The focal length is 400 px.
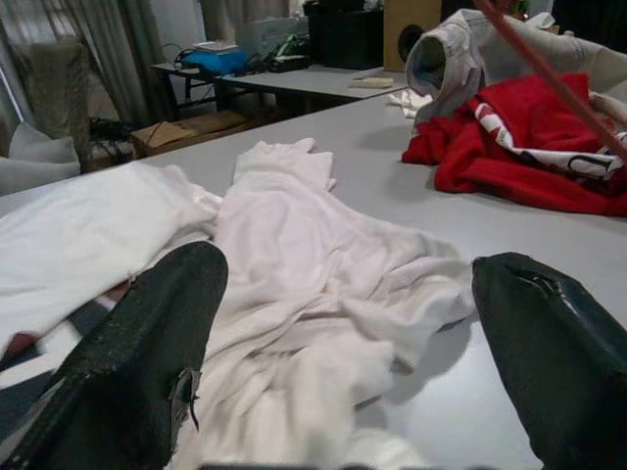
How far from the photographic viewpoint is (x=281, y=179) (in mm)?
496

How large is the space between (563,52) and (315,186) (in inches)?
15.58

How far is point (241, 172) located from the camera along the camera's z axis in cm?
56.4

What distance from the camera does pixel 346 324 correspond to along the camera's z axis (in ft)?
0.87

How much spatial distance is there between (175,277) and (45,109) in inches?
59.19

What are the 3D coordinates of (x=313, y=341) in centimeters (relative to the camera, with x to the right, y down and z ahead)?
(-0.1, 6.7, 25.3)

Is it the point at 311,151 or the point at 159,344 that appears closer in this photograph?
the point at 159,344

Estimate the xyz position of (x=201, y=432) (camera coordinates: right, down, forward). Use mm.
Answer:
(-47, 82, 167)

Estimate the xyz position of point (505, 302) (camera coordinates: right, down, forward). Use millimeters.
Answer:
(41, 14, 86)

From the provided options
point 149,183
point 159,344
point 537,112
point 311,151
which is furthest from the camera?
point 311,151

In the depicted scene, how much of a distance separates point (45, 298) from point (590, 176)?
1.623ft

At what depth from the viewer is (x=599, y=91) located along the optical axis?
2.000ft

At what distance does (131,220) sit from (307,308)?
0.450 feet

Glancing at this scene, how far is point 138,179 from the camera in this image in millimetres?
322

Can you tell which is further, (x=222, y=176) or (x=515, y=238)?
(x=222, y=176)

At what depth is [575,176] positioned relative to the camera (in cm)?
43.3

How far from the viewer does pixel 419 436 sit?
21.7 cm

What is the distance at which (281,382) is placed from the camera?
0.20 m

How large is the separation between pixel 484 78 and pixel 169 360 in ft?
2.09

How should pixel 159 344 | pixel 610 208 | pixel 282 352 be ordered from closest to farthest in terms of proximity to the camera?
1. pixel 159 344
2. pixel 282 352
3. pixel 610 208

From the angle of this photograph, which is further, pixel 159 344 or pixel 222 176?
pixel 222 176

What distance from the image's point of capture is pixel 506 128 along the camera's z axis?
1.604ft

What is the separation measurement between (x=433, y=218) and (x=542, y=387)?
14.63 inches
